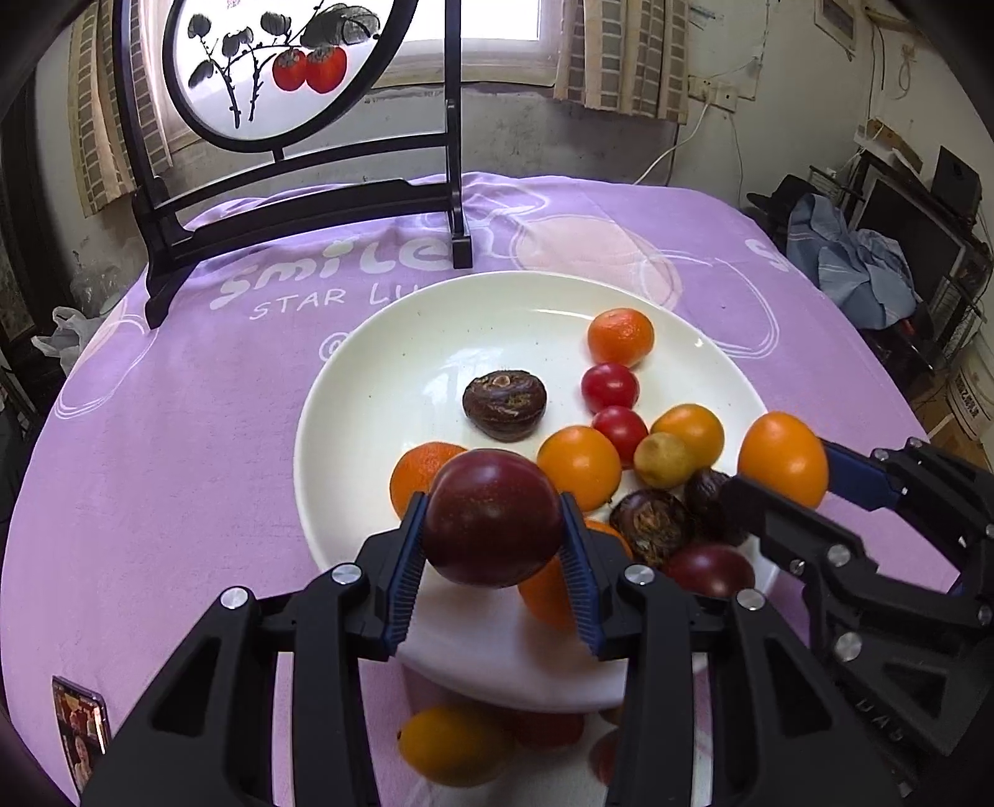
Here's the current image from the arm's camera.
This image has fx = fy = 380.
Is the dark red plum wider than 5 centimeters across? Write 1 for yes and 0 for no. 0
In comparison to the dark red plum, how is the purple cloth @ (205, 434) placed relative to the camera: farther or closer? Farther
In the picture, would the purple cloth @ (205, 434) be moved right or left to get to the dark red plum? Right
